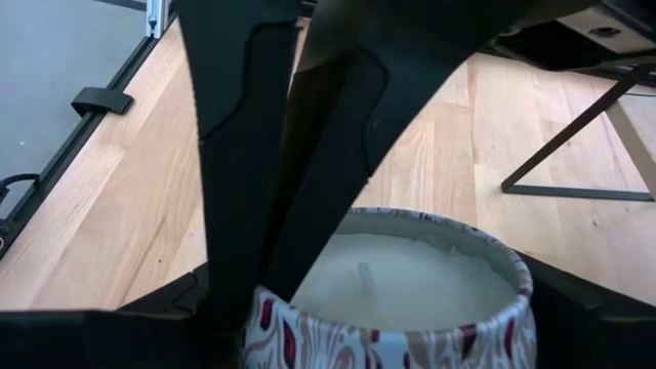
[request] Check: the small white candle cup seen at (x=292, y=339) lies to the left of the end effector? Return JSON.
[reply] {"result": true}
